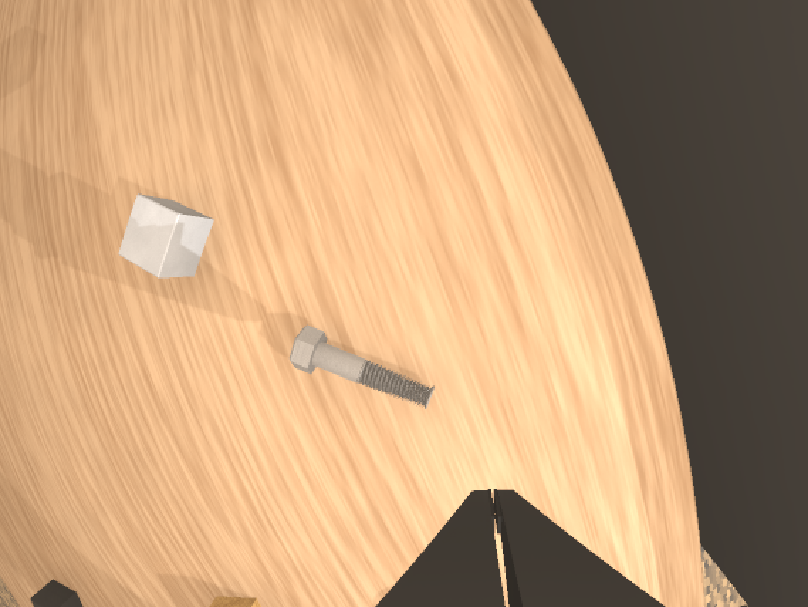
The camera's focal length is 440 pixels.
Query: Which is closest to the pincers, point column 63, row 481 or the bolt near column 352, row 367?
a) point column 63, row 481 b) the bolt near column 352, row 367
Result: b)
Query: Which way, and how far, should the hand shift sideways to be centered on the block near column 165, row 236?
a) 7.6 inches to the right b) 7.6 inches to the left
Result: b)
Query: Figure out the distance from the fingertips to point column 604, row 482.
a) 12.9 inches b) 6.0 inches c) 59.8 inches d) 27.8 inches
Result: b)
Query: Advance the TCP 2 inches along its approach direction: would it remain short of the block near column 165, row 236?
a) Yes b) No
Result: a)
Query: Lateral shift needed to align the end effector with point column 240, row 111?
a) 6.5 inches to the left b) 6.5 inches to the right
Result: a)
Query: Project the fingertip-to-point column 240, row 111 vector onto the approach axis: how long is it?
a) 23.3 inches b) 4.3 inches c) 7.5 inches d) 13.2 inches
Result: b)
